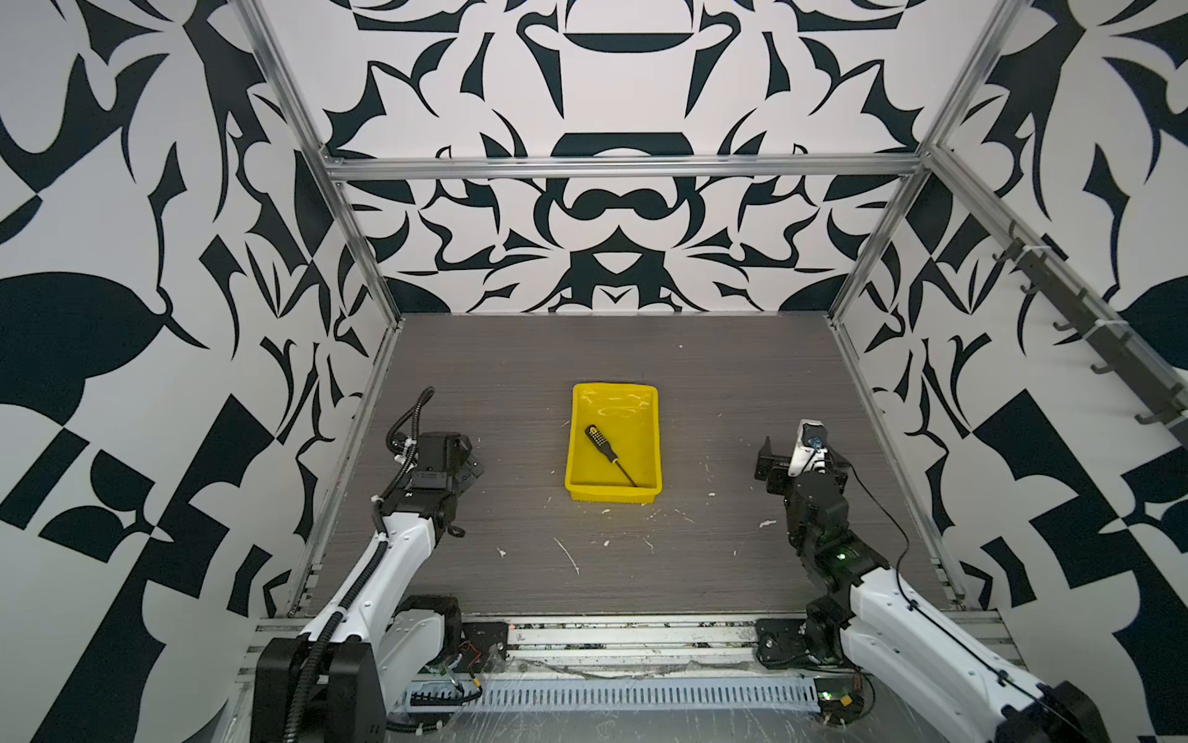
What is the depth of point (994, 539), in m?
0.789
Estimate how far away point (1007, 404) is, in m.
0.767
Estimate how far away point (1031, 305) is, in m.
0.727
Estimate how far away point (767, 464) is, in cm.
77.5
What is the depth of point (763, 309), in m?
1.275
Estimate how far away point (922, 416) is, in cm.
96.4
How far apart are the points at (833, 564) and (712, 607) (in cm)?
26.2
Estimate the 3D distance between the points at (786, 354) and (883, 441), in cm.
29.3
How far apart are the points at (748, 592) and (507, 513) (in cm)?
45.6
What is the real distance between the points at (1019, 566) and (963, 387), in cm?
30.4
